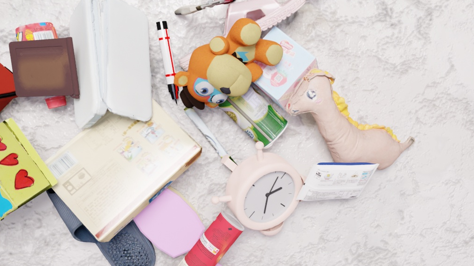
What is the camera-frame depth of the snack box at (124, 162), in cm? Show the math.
Edge pixels: (69, 209), (170, 116)
Real size across the view ≈ 22.1 cm
Size in pixels = √((170 − 69)² + (209 − 116)²) = 137 px
Focal length ≈ 430 px
Depth = focal length × real size ÷ size in pixels = 430 × 22.1 ÷ 137 = 69.4 cm
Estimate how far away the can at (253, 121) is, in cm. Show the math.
Edge pixels: (228, 97), (274, 142)
Real size across the view ≈ 11.2 cm
Size in pixels = √((274 − 228)² + (142 − 97)²) = 64 px
Depth = focal length × real size ÷ size in pixels = 430 × 11.2 ÷ 64 = 75.2 cm
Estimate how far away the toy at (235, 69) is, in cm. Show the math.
Edge pixels: (183, 104), (276, 42)
Real size across the view ≈ 17.2 cm
Size in pixels = √((276 − 183)² + (104 − 42)²) = 112 px
Depth = focal length × real size ÷ size in pixels = 430 × 17.2 ÷ 112 = 66.0 cm
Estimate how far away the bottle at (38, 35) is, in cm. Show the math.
Edge pixels: (33, 23), (54, 108)
Real size across the view ≈ 14.4 cm
Size in pixels = √((54 − 33)² + (108 − 23)²) = 88 px
Depth = focal length × real size ÷ size in pixels = 430 × 14.4 ÷ 88 = 70.4 cm
